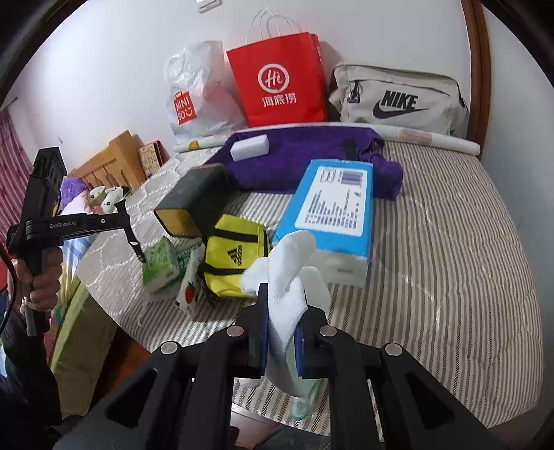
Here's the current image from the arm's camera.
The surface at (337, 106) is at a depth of 19 in.
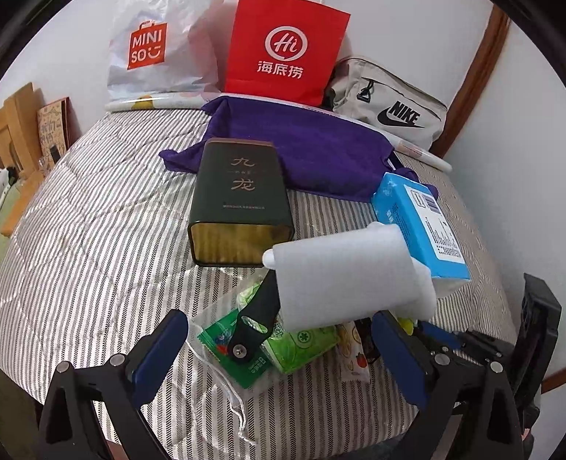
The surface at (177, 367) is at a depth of 5 in.
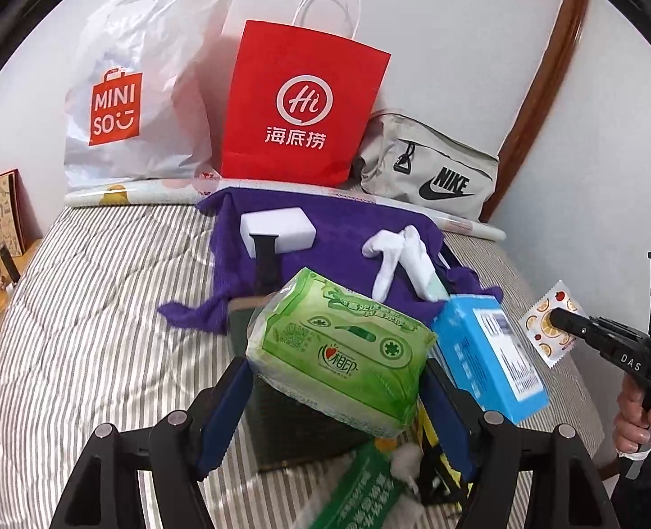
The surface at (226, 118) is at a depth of 14 in.
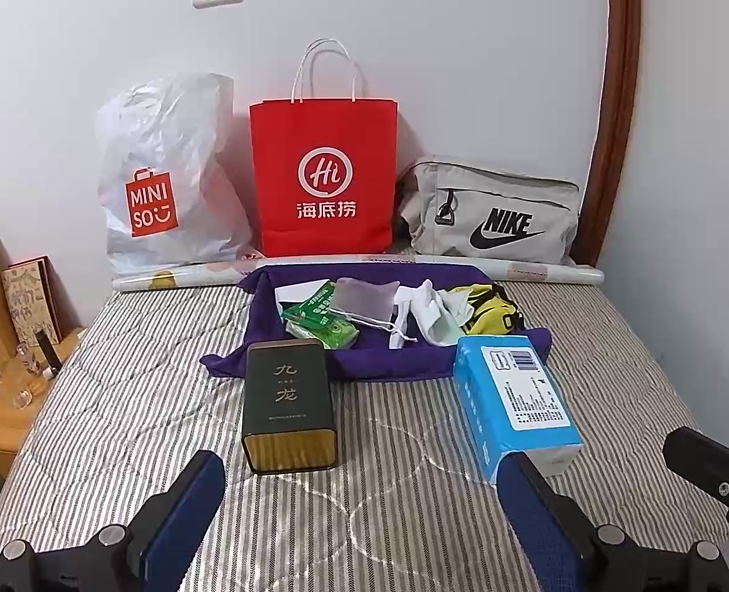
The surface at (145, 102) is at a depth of 18 in.
